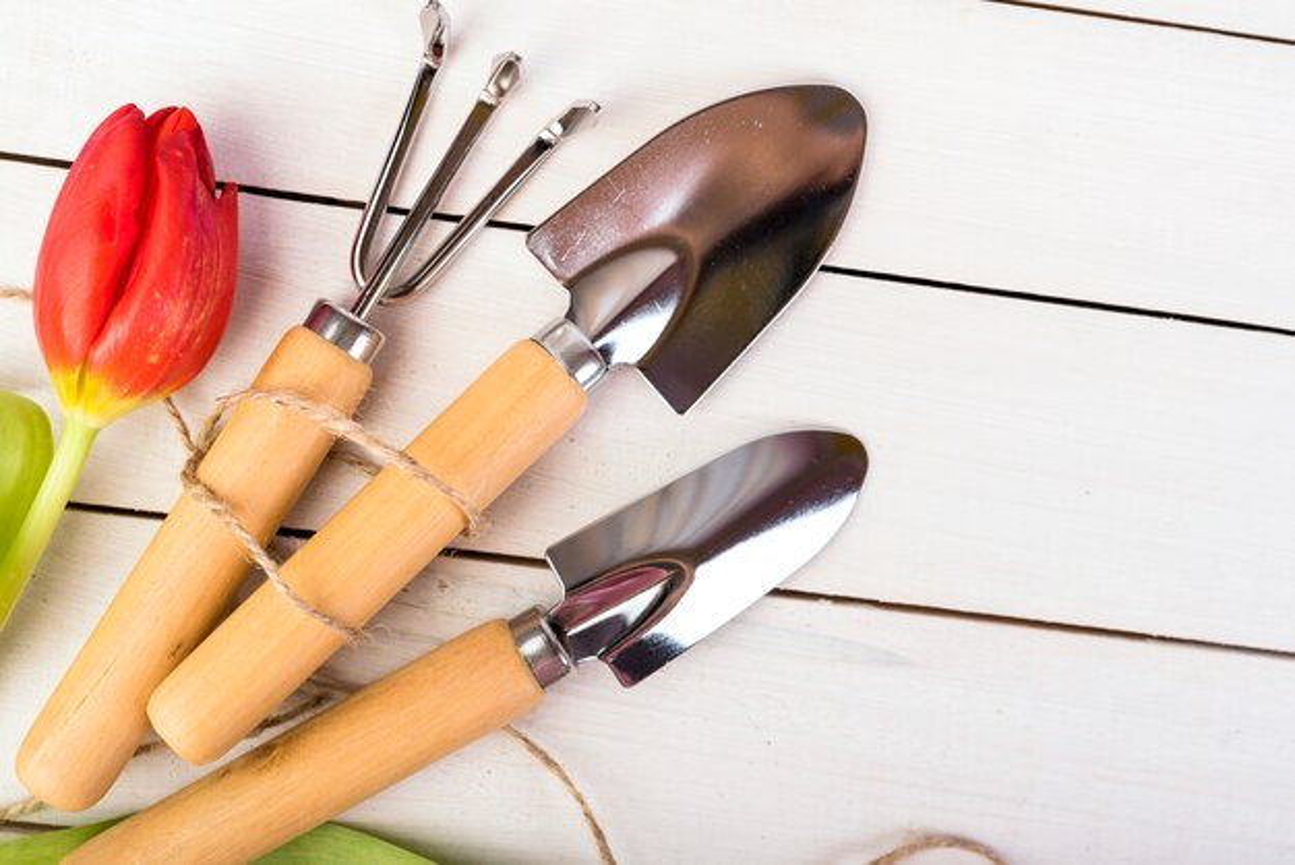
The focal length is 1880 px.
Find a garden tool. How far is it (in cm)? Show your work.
Pixel: (627, 309)
Edges: (168, 743), (851, 98)
Span in the image = √((851 - 168)² + (743 - 98)²) = 939 px
Physical span ≈ 20.8 cm
Depth = focal length · physical span / span in the image = 1880 · 20.8 / 939 = 41.6 cm
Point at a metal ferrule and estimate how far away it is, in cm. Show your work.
Pixel: (540, 646)
Edges: (522, 613), (557, 679)
Span in the image = √((557 - 522)² + (679 - 613)²) = 75 px
Physical span ≈ 1.6 cm
Depth = focal length · physical span / span in the image = 1880 · 1.6 / 75 = 40.1 cm
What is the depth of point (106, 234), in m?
0.385
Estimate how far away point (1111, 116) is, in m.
0.442
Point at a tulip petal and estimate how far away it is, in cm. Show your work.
Pixel: (168, 284)
Edges: (123, 412), (197, 127)
Span in the image = √((197 - 123)² + (412 - 127)²) = 294 px
Physical span ≈ 6.1 cm
Depth = focal length · physical span / span in the image = 1880 · 6.1 / 294 = 39.0 cm
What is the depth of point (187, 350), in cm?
39.5
